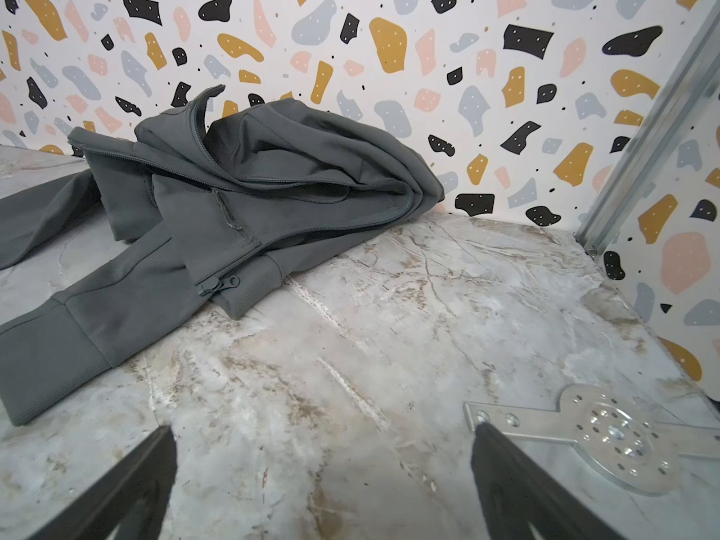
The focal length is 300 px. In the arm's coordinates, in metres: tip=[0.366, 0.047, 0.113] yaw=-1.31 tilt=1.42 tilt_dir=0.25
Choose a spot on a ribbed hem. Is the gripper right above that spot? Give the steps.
Ribbed hem: pixel (39, 357)
Going straight down, the gripper lands: below the picture
Gap right in the picture ~ -0.194 m
Gap up in the picture ~ 0.094 m
Picture right, in the arm's axes = (cos(yaw), sin(yaw)) = (cos(-1.31), sin(-1.31)) = (0.258, -0.966)
Picture up, in the arm's axes = (-sin(yaw), cos(yaw)) = (0.966, 0.258)
Move = gap right * picture right + gap up * picture up = -0.194 * (0.258, -0.966) + 0.094 * (0.966, 0.258) = (0.041, 0.212) m
Goal = tip + move = (0.366, 0.047) + (0.041, 0.212) = (0.407, 0.259) m
Distance to move = sqrt(0.041**2 + 0.212**2) = 0.216 m
Lined up (within 0.02 m)? 0.216 >= 0.02, so no
